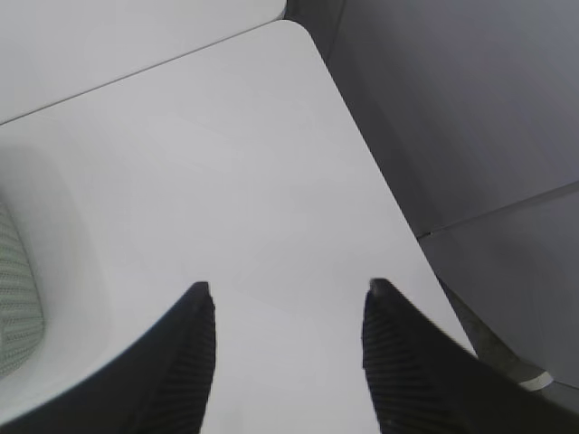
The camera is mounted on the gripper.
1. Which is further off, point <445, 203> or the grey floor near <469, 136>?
point <445, 203>
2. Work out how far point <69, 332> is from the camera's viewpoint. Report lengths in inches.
15.2 in
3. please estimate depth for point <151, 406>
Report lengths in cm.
6.8 cm
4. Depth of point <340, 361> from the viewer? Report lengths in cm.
39.6 cm
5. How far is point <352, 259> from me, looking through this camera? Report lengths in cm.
41.6 cm
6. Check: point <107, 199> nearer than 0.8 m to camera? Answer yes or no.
yes
